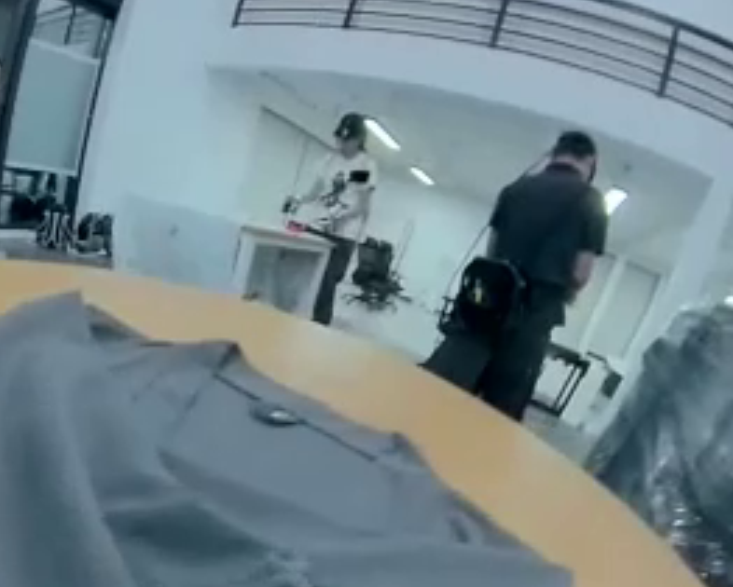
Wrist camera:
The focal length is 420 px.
In this image, the depth of the point at column 116, row 387 is roughly 0.25 m.
The z-distance from the camera to the point at column 160, row 417 is 0.25 m.
Comparing the point at column 569, row 395 and the point at column 236, row 46, the smaller distance from the camera belongs to the point at column 569, row 395.
